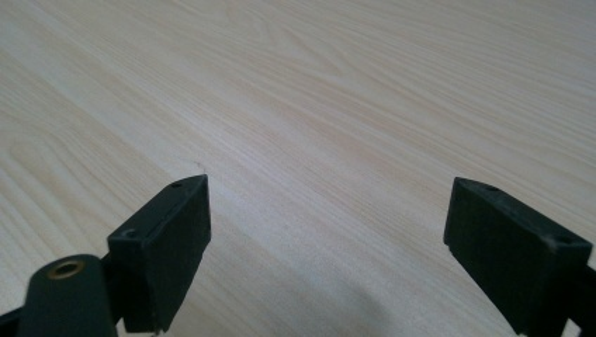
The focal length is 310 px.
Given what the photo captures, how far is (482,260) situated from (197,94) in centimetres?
16.9

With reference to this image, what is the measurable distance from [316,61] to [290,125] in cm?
7.1

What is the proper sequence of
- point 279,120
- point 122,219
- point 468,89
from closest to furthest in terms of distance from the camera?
point 122,219
point 279,120
point 468,89

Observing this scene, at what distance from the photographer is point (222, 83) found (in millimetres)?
197

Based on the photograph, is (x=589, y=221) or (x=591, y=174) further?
(x=591, y=174)

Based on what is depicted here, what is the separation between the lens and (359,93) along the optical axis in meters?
0.206

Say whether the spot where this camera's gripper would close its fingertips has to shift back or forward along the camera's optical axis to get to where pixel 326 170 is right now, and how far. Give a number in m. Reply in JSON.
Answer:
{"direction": "forward", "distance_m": 0.051}

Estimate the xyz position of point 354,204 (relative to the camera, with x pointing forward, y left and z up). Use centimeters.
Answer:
(15.3, -2.9, -1.8)

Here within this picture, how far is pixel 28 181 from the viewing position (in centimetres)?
14.1

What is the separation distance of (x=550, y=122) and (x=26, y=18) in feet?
1.229

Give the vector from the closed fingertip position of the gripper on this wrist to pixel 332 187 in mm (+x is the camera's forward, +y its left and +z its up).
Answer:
(45, -9, -3)

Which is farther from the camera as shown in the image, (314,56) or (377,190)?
(314,56)

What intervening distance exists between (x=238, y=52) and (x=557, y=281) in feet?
0.695

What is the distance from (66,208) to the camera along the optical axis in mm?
135

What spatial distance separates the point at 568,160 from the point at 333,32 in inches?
7.26

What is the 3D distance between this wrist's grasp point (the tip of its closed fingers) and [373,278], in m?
0.051

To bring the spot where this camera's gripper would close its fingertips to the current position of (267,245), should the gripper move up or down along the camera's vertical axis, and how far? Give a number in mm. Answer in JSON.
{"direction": "down", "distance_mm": 27}

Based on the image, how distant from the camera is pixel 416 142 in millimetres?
184

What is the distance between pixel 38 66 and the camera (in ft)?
0.616

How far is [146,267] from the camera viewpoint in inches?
2.43

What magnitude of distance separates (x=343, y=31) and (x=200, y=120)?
0.487 ft

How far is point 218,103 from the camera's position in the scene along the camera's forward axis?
0.607 feet

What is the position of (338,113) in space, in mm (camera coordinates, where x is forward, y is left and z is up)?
(191, -25, 35)

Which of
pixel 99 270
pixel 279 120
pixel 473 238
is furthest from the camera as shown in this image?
pixel 279 120

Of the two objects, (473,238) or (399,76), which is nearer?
(473,238)

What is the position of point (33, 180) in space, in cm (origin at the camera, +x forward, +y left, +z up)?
(14.2, 12.4, -0.6)

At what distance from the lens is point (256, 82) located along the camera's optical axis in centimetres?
20.1
